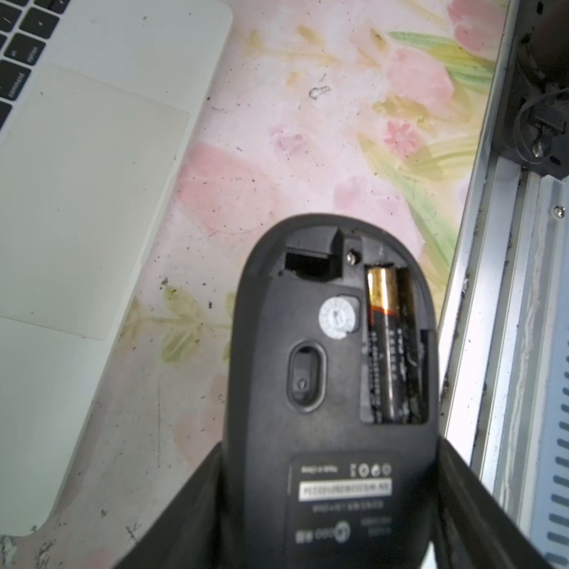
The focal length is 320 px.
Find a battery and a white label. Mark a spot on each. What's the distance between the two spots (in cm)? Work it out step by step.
Battery: at (384, 311), depth: about 9.1 cm
White label: at (315, 490), depth: about 7.2 cm
Difference in the image plane: about 4.0 cm
Depth difference = 9.1 - 7.2 = 1.9 cm
Distance = sqrt(difference in the image plane^2 + depth difference^2) = sqrt(4.0^2 + 1.9^2) = 4.4 cm
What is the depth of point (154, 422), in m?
0.174
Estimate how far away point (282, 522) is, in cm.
6.9
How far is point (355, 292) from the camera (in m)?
0.087
